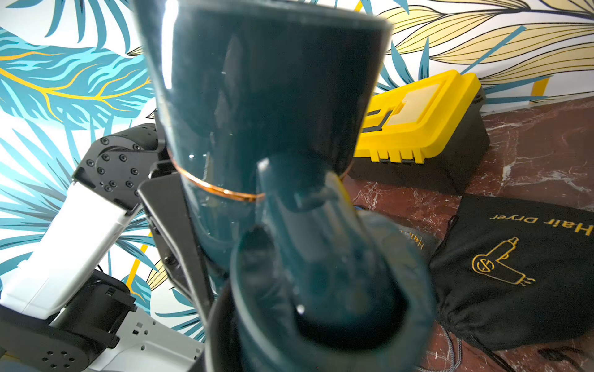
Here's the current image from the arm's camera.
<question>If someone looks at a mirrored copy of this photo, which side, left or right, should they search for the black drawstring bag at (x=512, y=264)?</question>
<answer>left</answer>
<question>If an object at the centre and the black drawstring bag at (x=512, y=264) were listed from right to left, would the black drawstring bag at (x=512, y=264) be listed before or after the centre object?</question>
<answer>before</answer>
